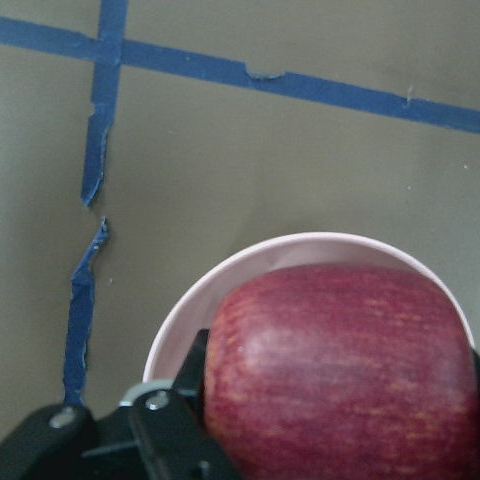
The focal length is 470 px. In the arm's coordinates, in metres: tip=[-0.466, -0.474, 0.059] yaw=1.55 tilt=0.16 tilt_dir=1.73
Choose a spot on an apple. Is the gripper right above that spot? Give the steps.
Apple: pixel (340, 367)
Going straight down, the gripper lands at: (325, 351)
Offset right in the image ≈ -0.006 m, ignoring height (the point only appears right of the landing spot because of the viewpoint)
Offset up in the image ≈ 0.017 m, ignoring height (the point only appears below the landing spot because of the viewpoint)
Image right, in the arm's axes = (cos(yaw), sin(yaw)) = (cos(1.55), sin(1.55)) = (0.021, 1.000)
Image up, in the arm's axes = (-sin(yaw), cos(yaw)) = (-1.000, 0.021)
Move = offset right × image right + offset up × image up = -0.006 × (0.021, 1.000) + 0.017 × (-1.000, 0.021) = (-0.017, -0.006) m
Goal = tip + move = (-0.466, -0.474) + (-0.017, -0.006) = (-0.483, -0.480) m
Distance to move = √((-0.017)² + (-0.006)²) = 0.018 m
Lined up (within 0.02 m)? 0.018 < 0.02, so yes
